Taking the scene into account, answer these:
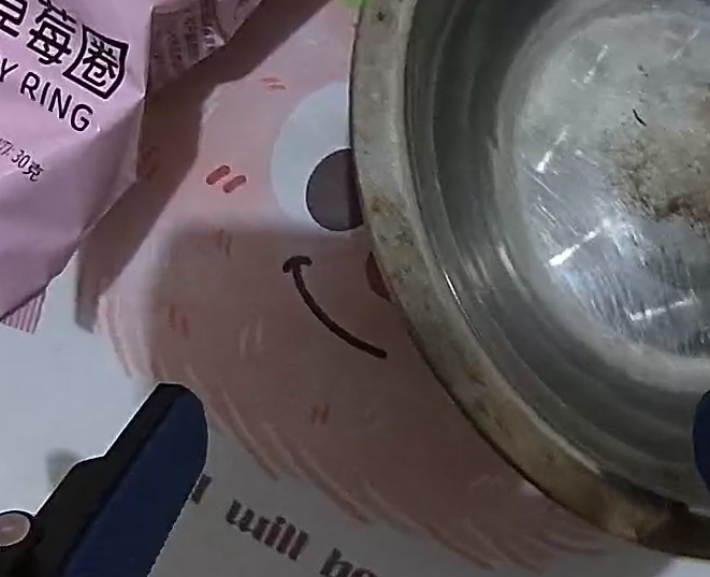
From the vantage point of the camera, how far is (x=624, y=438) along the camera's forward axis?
0.128 meters

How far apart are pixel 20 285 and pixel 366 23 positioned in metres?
0.083

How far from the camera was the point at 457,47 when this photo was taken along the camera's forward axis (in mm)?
135

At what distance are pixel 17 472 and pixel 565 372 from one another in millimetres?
145

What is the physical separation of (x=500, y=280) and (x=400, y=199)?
5.0 centimetres

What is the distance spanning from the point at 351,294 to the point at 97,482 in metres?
0.090

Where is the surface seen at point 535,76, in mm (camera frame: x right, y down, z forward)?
(48, -56, 165)

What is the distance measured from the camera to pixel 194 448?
10.8 centimetres

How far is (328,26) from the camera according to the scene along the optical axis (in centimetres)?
16.8

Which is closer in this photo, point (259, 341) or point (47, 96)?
point (47, 96)

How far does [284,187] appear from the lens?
16.4cm

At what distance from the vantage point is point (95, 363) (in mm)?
162

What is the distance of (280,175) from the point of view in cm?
16.5

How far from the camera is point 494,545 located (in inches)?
6.13

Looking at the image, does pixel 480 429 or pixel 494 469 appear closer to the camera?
pixel 480 429

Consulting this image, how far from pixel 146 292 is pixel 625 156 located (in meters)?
0.130

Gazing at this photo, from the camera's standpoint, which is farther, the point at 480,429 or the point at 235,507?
the point at 235,507

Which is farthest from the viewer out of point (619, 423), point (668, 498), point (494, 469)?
point (494, 469)

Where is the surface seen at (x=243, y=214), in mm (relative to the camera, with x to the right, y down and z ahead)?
(-28, -18, 164)

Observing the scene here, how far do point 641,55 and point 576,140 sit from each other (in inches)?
1.37

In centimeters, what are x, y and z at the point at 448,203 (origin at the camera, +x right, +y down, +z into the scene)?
(1.9, -1.7, 13.3)

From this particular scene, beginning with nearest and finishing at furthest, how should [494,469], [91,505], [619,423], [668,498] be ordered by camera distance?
[91,505]
[668,498]
[619,423]
[494,469]

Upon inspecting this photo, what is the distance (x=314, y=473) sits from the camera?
15.8 centimetres
